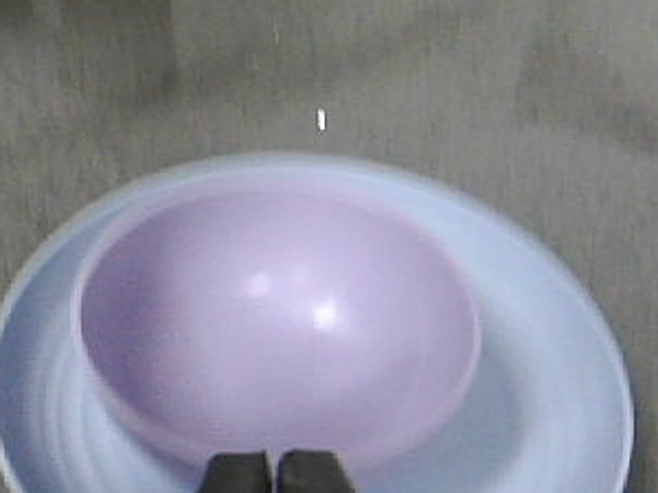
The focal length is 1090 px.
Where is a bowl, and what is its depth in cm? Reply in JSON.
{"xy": [270, 312], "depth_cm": 42.9}
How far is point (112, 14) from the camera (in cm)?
58.3
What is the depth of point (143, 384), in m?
0.382
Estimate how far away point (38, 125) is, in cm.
50.9
